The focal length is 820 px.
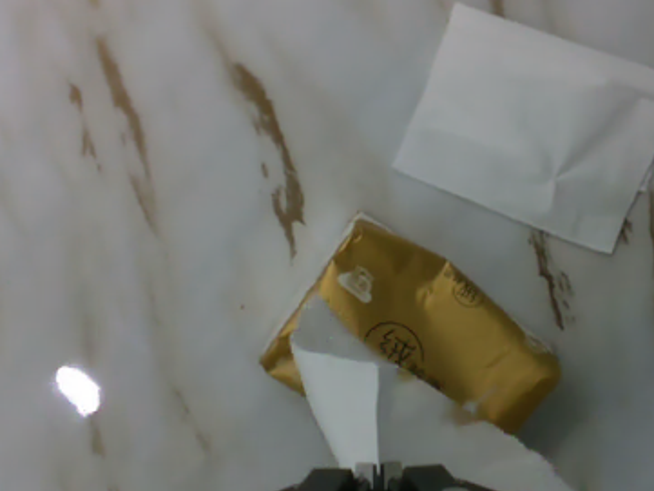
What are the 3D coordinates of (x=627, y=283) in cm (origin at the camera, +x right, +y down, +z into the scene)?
(16.8, 2.1, 44.5)

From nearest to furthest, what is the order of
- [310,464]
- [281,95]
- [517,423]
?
[517,423]
[281,95]
[310,464]

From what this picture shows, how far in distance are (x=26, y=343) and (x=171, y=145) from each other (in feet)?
0.47

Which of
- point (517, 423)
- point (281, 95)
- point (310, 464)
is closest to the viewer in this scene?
point (517, 423)

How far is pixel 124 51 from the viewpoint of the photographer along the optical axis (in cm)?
45.3

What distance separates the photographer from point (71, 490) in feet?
1.63

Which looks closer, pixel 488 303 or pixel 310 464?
pixel 488 303

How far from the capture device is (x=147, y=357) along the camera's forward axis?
0.48 meters

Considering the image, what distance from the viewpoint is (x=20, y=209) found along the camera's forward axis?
1.553 ft

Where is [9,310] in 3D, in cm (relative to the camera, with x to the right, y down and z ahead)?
(-17.9, 3.7, 48.4)

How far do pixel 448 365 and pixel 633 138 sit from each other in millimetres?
157

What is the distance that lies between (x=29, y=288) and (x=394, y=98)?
23.2 centimetres

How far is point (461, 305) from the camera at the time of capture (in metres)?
0.41

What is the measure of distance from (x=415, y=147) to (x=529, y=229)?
0.08 meters

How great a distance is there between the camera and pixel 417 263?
16.51 inches

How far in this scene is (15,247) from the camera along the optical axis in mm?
477

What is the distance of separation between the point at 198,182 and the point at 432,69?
0.467 feet

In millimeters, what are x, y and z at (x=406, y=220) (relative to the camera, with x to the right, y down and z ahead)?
(44, -14, 452)

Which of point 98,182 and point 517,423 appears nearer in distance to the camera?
point 517,423

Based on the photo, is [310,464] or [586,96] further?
[310,464]

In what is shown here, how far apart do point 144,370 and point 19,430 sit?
0.08m

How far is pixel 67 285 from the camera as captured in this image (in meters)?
0.48

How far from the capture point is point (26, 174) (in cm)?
47.0
